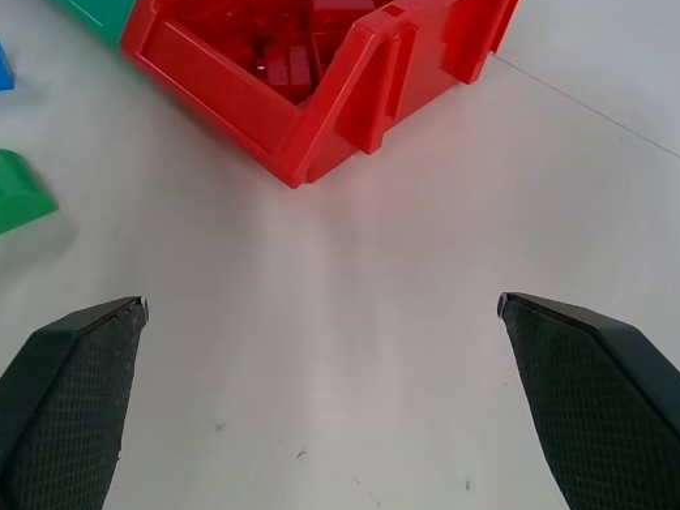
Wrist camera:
Q: Measure how far pixel (x=580, y=324) and pixel (x=317, y=150) are from each other. Give it in millimeters. No need to be exact.
A: 153
Q: Measure how far pixel (x=249, y=28) and pixel (x=638, y=375) are from each other. Give it in millimeters. No need to be exact.
A: 258
Q: Measure how far pixel (x=650, y=424) and pixel (x=427, y=105) are from each other. Give it in millimeters. No need to be exact.
A: 262
Q: Is it pixel (x=375, y=47) or pixel (x=650, y=424) that's farther from the camera?
A: pixel (x=375, y=47)
Q: How much distance separates the camera from pixel (x=249, y=28)? Give it in millimeters. No need to be exact.
A: 271
Q: I'd like the distance from the camera to pixel (x=580, y=324). Give it in millimeters. No need to be exact.
A: 80
